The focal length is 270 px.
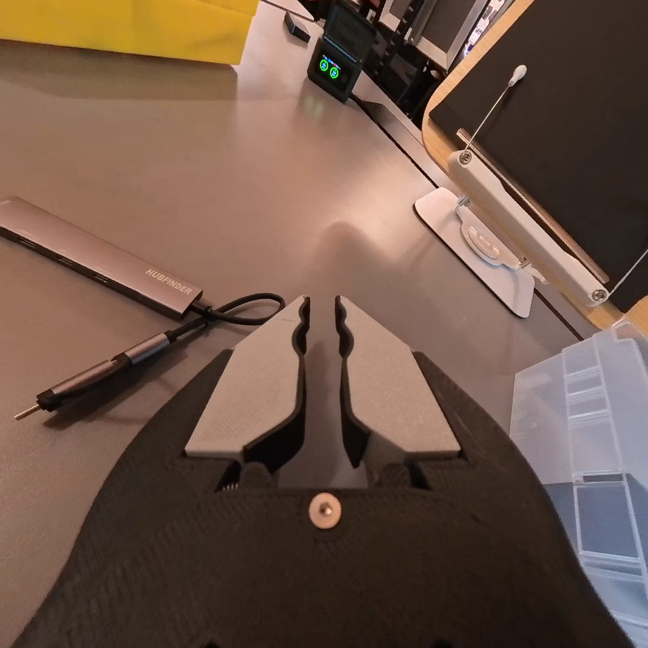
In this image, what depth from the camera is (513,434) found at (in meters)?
0.243

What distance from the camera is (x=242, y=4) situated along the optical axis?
281 mm

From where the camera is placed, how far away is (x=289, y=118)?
0.343m

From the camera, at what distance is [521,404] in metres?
0.259

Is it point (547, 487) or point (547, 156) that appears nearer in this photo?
point (547, 487)

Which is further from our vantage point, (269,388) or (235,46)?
(235,46)

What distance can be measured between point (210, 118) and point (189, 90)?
0.134 feet

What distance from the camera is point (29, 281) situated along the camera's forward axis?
0.441ft

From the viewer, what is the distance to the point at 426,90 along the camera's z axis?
1807mm

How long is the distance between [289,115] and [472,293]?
32.3cm

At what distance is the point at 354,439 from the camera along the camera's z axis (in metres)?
0.073

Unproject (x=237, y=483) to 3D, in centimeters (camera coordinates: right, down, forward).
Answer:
(-2.0, 3.6, 6.2)

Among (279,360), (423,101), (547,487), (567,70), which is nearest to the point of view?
(279,360)

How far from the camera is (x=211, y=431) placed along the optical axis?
0.222 ft

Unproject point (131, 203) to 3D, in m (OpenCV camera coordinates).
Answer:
(-0.129, -0.081, 0.182)

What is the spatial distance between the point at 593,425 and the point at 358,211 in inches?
10.88

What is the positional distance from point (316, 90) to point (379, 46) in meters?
1.976
